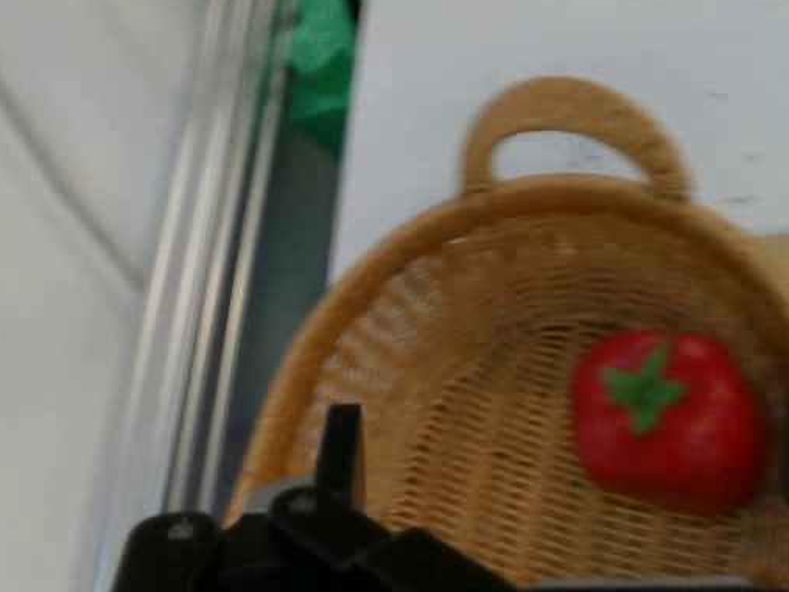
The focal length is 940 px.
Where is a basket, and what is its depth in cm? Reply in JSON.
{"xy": [408, 379], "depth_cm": 50.5}
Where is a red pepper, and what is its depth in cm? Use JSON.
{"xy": [668, 416], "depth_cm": 37.4}
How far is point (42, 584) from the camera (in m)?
0.647
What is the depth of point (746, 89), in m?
0.510
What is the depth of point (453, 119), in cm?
61.5
